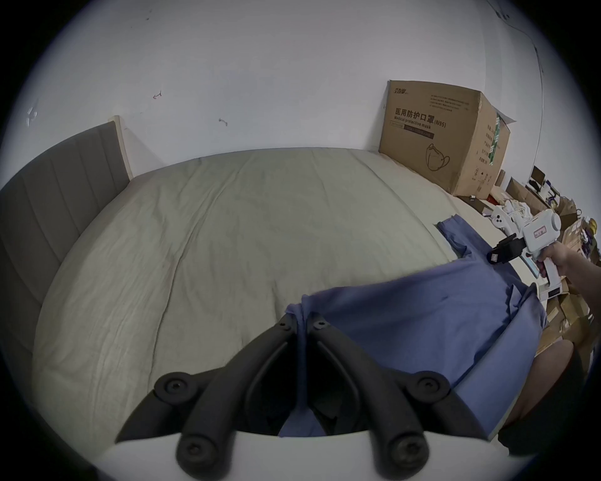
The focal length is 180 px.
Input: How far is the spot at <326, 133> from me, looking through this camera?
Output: 0.884 metres
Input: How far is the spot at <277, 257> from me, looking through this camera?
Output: 0.268 metres
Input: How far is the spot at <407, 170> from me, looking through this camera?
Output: 0.724 metres
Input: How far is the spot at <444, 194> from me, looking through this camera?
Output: 0.552 metres
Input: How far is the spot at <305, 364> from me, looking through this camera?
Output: 0.083 metres
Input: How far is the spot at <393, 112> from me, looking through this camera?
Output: 0.779 metres
